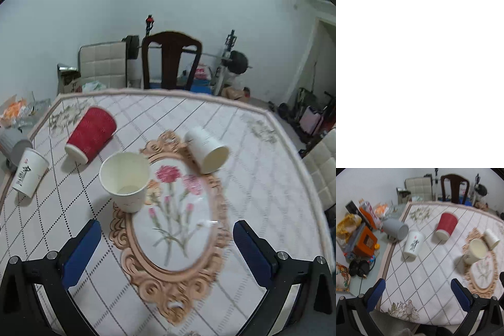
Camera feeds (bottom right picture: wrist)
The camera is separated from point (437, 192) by 167cm.
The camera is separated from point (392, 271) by 30cm.
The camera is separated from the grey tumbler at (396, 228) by 31cm.
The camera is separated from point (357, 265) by 32cm.
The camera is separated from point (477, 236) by 33cm.
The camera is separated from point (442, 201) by 96cm.
